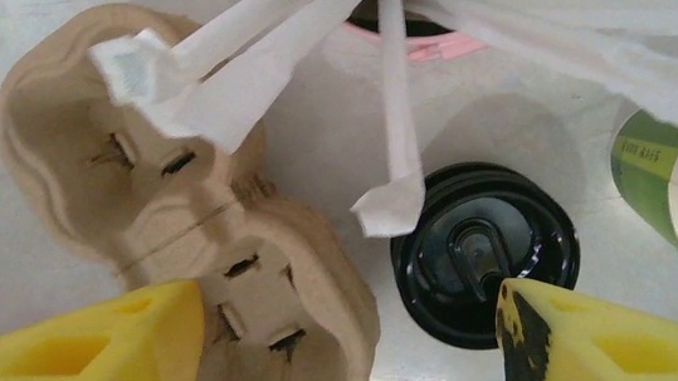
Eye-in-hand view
(1) Is the tool tip left of the brown pulp cup carrier?
Solution: no
(2) Is the black lid at pixel <491, 229> at a distance of less than 10 cm from the tips of the gripper fingers?
Solution: no
(3) depth of the brown pulp cup carrier
(Unit: cm)
Solution: 24.2 cm
